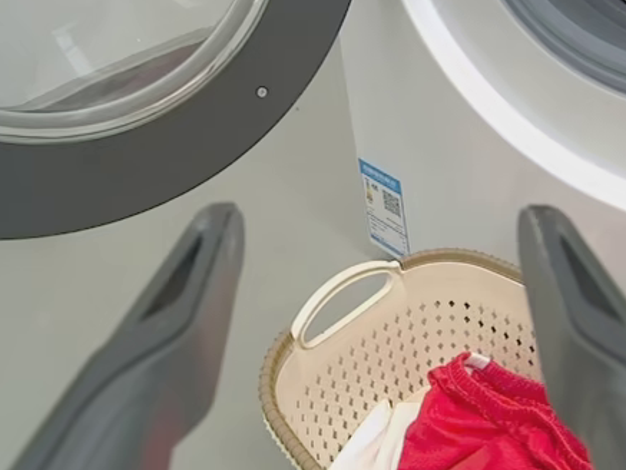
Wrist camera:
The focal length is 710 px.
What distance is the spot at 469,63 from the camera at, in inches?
21.3 in, roughly.
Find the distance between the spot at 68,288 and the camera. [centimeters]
Maybe 83.2 cm.
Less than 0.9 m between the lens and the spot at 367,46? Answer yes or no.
Yes
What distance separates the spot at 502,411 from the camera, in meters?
It's roughly 0.521 m from the lens.
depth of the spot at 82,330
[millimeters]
I'd estimate 773 mm.
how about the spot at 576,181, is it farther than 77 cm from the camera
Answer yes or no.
No
